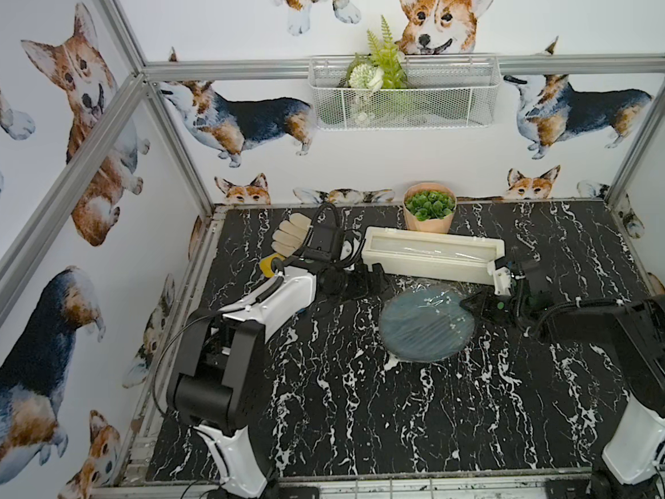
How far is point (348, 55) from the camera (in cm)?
90.0
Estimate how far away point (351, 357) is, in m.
0.94
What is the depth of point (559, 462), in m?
0.80
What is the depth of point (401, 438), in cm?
83.5
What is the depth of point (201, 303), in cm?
104.0
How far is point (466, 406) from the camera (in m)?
0.87
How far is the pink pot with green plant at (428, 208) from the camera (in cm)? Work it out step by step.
Actual size ≈ 12.5 cm
Opposite edges: (403, 208), (454, 208)
Size in the image = 454 - 403 = 51 px
Focal length ≈ 430 px
Depth = focal length × actual size / size in the image = 430 × 12.5 / 51 = 105.4 cm
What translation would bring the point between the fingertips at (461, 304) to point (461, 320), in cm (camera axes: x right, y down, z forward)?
-0.6, 3.3, -2.8
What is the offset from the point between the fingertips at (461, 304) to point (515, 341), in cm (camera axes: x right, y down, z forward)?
11.7, 8.0, -2.5
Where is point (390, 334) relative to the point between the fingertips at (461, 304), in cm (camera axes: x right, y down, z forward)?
-16.4, 6.2, -3.7
